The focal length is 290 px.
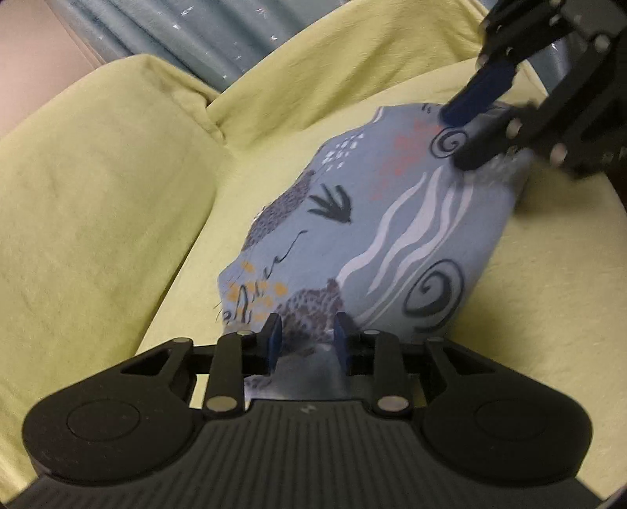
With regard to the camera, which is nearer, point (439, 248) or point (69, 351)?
point (439, 248)

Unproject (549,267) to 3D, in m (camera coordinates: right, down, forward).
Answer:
(0.138, 0.008, 0.124)

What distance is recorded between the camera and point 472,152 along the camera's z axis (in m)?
0.14

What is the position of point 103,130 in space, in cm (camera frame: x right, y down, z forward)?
(-36.9, -22.0, 39.9)

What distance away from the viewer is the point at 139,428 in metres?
0.05

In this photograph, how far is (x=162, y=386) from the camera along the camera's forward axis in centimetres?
6.3

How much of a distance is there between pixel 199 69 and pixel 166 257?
1.698 ft

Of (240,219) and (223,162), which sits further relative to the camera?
(223,162)

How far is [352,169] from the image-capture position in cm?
25.2

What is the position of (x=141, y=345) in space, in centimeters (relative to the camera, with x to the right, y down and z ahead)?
(-23.7, 13.4, 35.4)

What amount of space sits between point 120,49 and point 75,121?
38.3 cm

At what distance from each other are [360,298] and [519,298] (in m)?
0.10

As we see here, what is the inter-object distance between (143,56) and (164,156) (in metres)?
0.31

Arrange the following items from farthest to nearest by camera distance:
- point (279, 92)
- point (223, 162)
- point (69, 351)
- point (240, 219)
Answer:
point (223, 162) → point (279, 92) → point (240, 219) → point (69, 351)

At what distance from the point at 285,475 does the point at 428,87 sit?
1.543ft

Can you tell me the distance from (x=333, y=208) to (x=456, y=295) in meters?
0.13

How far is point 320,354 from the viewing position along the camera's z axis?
0.16 metres

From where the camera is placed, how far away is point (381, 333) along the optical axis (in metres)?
0.10

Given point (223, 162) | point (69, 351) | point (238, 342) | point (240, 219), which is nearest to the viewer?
point (238, 342)

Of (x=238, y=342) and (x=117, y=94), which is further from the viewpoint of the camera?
(x=117, y=94)

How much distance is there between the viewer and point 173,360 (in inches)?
3.13

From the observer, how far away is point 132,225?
405 millimetres

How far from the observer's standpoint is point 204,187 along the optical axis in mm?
558
